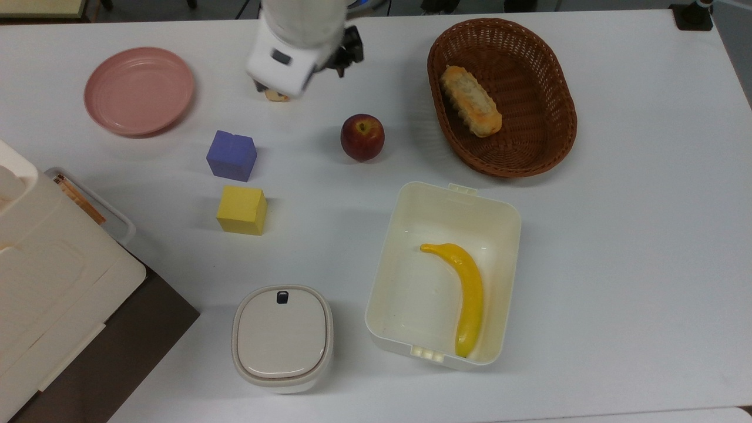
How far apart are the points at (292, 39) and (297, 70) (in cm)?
3.3
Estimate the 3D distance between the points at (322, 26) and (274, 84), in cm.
8.2
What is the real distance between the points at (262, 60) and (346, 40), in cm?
15.3
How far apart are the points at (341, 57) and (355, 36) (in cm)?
5.7
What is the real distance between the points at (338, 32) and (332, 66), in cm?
13.6
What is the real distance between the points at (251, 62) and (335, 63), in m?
0.161
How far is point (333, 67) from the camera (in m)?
0.701
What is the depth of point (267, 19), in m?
0.529
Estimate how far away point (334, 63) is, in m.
0.690
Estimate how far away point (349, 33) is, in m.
0.667
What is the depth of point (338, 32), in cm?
56.0
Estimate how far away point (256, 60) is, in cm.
55.3
